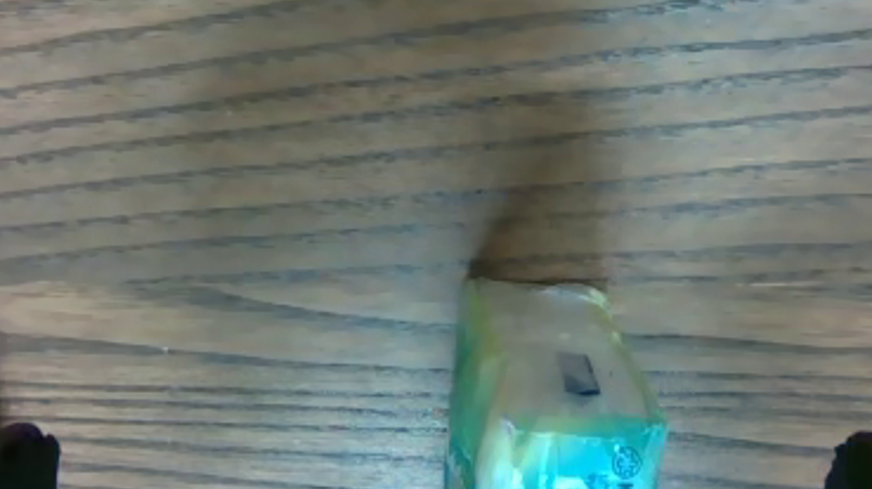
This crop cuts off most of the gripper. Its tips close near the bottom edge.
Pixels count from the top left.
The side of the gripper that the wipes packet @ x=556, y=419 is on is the right.
